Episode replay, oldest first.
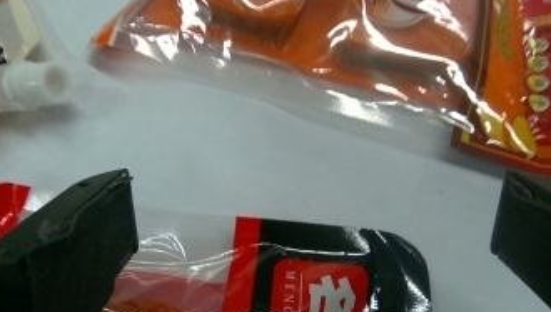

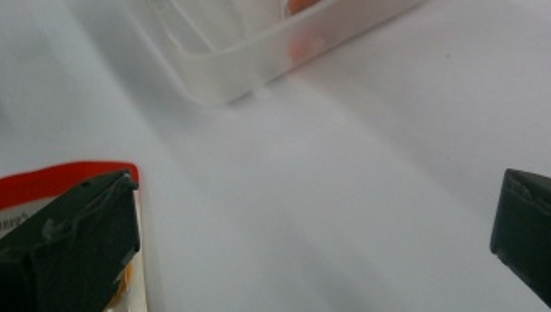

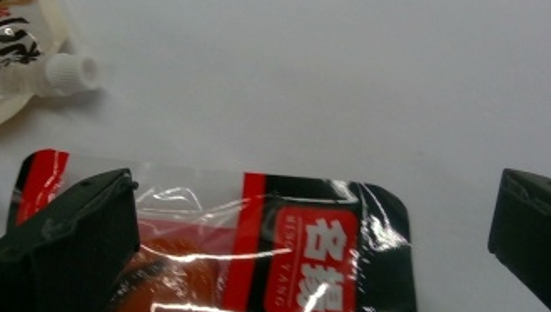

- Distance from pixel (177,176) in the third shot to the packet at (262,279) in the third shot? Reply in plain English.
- Just about 6.4 cm.
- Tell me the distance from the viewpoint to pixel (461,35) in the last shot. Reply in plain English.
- 19.9 cm or so.
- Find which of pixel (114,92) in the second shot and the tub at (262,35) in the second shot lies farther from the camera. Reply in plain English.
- Pixel (114,92) in the second shot is further.
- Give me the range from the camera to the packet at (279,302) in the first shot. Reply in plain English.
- Looks like 11.1 cm.
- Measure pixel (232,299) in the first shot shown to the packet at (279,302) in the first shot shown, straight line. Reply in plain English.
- Roughly 1.4 cm in a straight line.
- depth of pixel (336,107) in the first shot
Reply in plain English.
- Maybe 16.2 cm.
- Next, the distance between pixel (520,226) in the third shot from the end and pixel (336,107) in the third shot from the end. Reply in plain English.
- It comes to 9.7 cm.
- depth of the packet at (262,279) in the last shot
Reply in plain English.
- Estimated at 12.8 cm.
